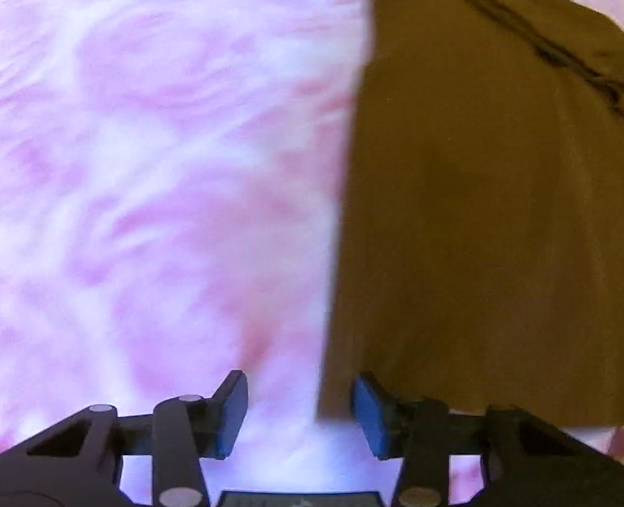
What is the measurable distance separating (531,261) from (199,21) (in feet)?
0.774

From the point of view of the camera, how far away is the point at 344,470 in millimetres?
153

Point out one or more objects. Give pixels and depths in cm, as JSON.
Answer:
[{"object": "pink flowered bedspread", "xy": [92, 182], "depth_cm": 17.7}, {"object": "brown shirt", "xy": [531, 220], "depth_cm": 19.6}]

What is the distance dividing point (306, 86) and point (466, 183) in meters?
0.098

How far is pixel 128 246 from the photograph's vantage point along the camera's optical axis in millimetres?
169

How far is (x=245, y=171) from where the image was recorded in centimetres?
18.7

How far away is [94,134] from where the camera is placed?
18.5 cm

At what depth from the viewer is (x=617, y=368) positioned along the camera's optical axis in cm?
17.3

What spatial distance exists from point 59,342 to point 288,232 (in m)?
0.114

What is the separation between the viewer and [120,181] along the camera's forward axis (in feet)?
0.586

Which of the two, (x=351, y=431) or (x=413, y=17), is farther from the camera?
(x=413, y=17)

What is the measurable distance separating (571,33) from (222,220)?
1.106ft

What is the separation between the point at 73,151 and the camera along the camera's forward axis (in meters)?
0.181

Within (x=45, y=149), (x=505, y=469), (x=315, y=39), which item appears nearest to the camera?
(x=505, y=469)

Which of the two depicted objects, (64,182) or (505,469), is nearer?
(505,469)

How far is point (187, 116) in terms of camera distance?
194 mm

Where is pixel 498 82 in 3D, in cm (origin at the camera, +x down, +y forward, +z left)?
(-11.0, 22.5, -11.8)

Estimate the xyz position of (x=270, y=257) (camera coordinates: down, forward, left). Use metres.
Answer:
(0.001, 0.176, 0.018)
